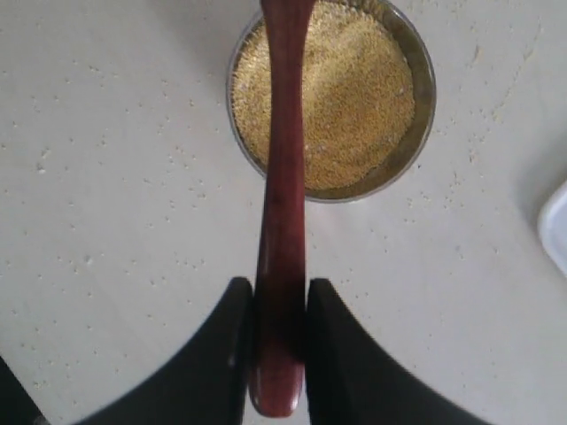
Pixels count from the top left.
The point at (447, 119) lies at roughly 0.362 m from the camera.
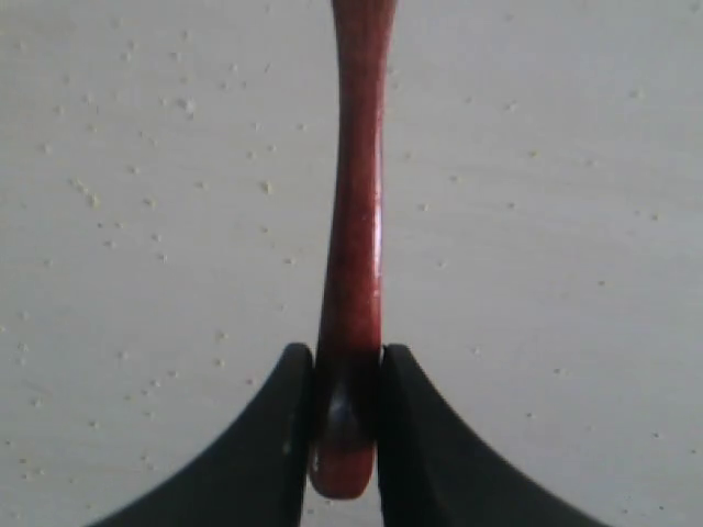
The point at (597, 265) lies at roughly 0.219 m from the camera.
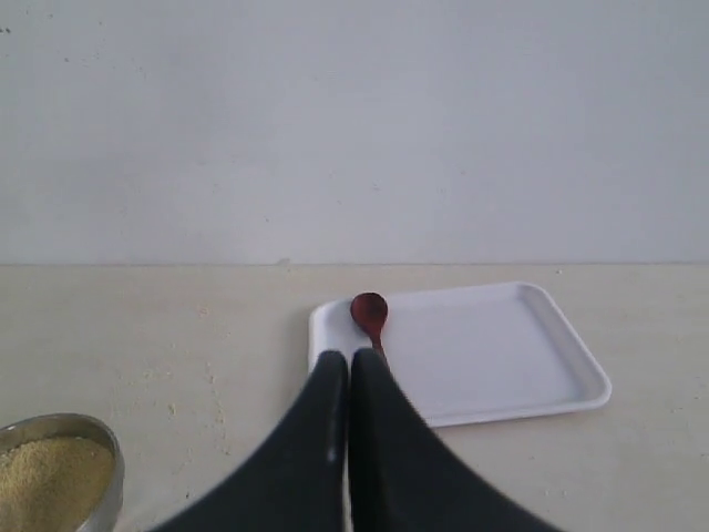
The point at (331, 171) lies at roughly 0.652 m from the camera.
